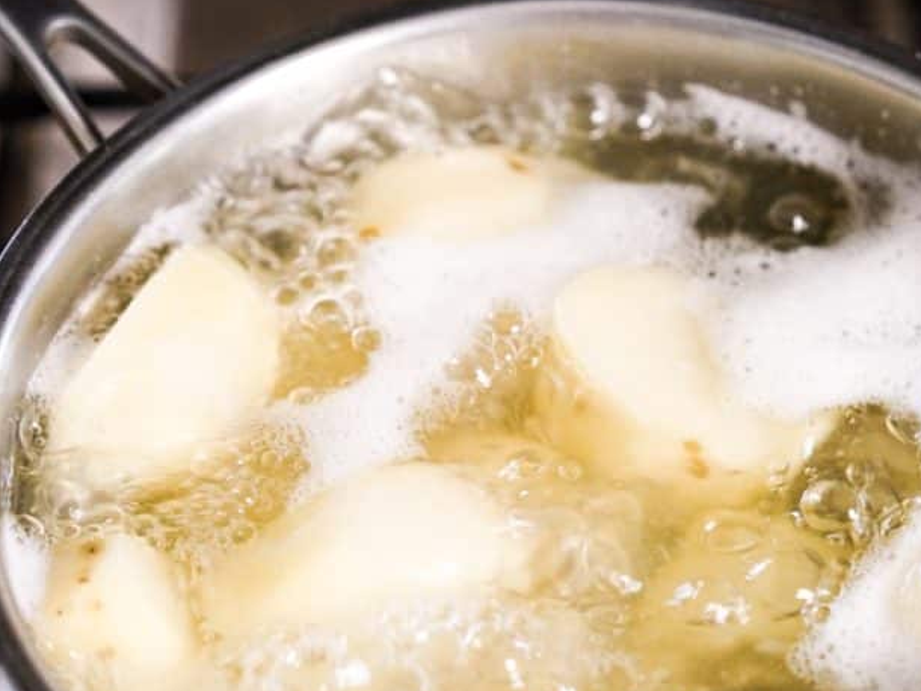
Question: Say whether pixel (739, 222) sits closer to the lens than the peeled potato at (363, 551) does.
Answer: no

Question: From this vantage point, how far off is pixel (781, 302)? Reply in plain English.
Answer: It's roughly 23.4 in from the lens.

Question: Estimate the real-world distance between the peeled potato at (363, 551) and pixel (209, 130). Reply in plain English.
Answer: 4.7 in or so.

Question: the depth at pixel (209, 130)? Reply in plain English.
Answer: It's about 23.5 in away.

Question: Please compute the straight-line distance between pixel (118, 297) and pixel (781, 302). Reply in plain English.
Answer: 5.5 in or so.

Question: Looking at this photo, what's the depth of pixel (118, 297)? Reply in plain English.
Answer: 23.1 in.

